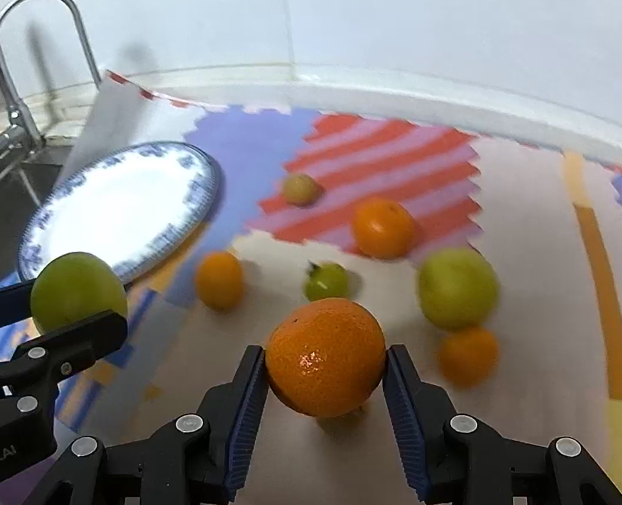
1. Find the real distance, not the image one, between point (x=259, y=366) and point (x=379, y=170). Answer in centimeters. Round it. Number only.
26
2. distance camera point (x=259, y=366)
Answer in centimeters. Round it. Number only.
10
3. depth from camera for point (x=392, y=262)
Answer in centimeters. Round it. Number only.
25
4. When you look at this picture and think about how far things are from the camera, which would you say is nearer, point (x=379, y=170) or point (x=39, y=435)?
point (x=39, y=435)
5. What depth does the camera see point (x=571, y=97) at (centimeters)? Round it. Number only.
28
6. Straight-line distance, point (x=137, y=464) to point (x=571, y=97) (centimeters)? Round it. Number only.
43
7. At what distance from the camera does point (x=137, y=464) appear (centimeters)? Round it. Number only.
6
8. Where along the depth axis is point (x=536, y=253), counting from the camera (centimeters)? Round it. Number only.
25
